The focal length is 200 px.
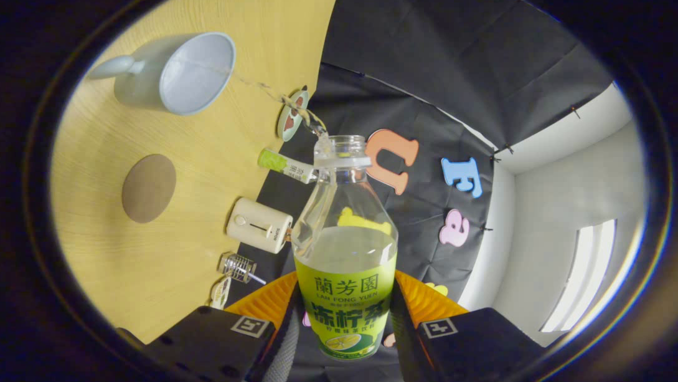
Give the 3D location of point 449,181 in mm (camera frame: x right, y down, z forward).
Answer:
(629, -61, 1020)

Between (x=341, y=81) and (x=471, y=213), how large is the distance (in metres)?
1.17

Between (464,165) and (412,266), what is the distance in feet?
2.51

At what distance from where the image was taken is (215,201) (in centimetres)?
47.2

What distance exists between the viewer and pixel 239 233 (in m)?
0.55

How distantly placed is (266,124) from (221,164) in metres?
0.25

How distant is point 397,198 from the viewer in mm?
931

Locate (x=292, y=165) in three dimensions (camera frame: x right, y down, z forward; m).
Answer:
(-0.148, -0.093, 0.628)

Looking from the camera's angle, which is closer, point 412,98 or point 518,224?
point 412,98

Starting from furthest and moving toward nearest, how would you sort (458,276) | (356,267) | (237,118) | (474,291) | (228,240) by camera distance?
(474,291), (458,276), (228,240), (237,118), (356,267)

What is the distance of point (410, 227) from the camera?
3.051ft

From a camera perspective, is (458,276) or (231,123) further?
(458,276)

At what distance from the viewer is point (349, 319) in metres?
0.10

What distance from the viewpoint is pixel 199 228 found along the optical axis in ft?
1.36

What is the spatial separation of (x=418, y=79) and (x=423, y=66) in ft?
0.34

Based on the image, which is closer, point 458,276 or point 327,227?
point 327,227

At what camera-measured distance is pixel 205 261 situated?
0.47 meters

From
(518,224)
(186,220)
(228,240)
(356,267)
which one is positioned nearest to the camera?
(356,267)

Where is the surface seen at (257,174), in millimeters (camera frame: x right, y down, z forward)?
(-319, -72, 736)

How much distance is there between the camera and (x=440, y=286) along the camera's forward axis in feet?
3.07

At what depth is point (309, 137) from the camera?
83.3 centimetres

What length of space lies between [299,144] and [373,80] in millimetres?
603

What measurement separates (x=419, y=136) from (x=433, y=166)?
203mm
